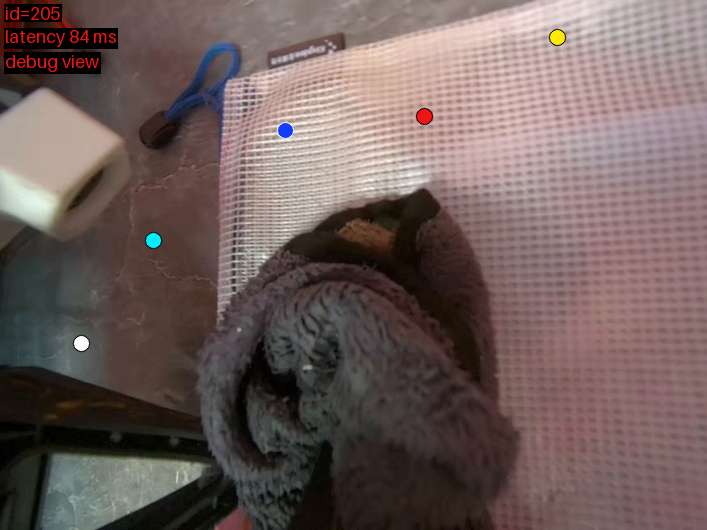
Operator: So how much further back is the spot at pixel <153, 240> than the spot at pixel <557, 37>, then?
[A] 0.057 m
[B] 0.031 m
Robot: [A] 0.057 m
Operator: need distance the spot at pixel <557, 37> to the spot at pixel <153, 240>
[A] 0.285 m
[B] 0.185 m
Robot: [B] 0.185 m
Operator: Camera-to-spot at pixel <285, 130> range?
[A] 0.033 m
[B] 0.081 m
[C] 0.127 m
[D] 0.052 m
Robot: [C] 0.127 m
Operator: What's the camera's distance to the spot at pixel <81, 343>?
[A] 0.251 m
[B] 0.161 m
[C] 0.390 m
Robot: [B] 0.161 m
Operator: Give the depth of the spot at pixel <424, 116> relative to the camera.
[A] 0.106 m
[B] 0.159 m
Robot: [A] 0.106 m
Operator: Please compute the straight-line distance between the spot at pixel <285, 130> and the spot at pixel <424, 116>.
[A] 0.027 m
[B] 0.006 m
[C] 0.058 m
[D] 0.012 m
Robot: [C] 0.058 m
